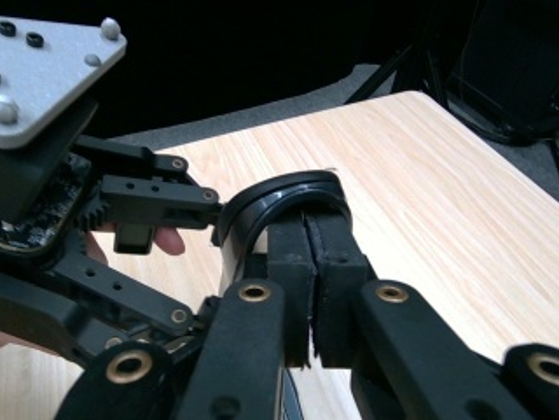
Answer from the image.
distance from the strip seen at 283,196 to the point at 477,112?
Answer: 1.747 meters
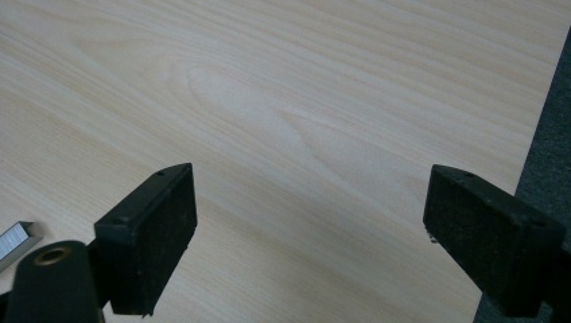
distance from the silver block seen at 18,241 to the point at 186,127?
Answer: 0.111 meters
